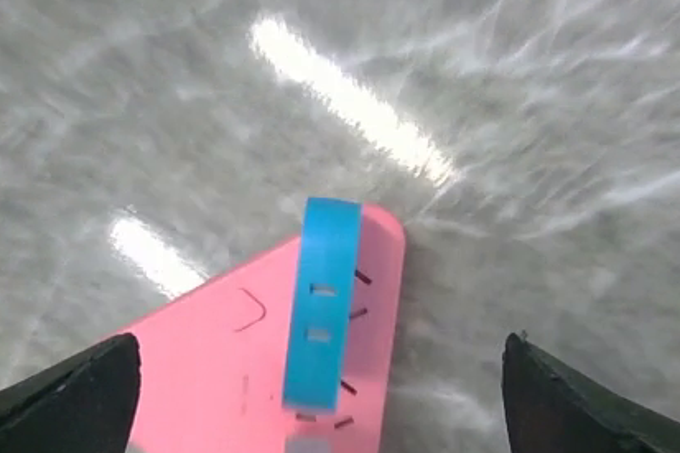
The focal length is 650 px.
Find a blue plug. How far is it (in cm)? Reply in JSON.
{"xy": [323, 302], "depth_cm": 18.2}
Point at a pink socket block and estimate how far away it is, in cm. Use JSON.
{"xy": [236, 409], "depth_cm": 24.2}
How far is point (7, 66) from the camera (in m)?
0.291
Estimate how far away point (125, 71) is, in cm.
28.2
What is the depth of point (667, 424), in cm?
9.3
